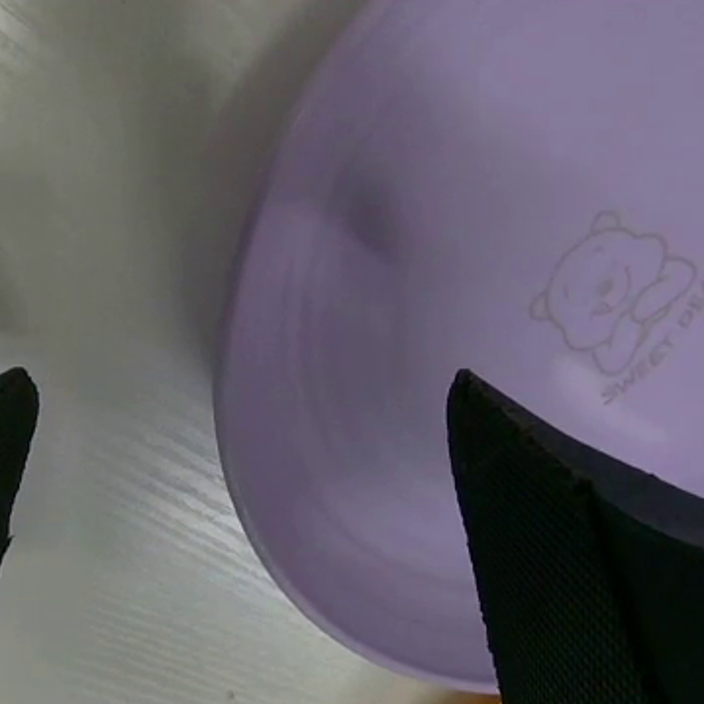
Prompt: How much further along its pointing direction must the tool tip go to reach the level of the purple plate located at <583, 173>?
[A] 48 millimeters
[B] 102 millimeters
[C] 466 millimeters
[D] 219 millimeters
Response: A

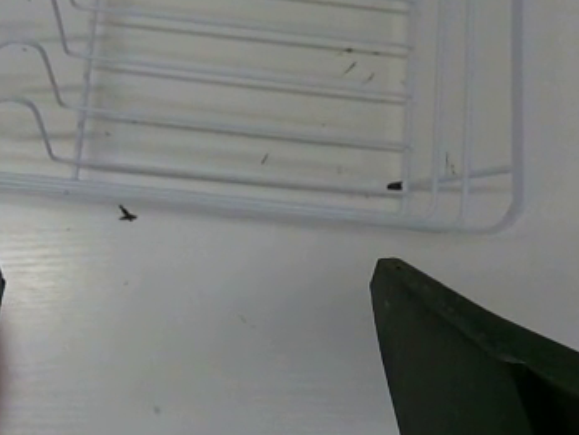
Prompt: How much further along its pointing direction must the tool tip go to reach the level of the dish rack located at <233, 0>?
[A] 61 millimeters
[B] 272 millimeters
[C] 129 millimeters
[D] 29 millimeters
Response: B

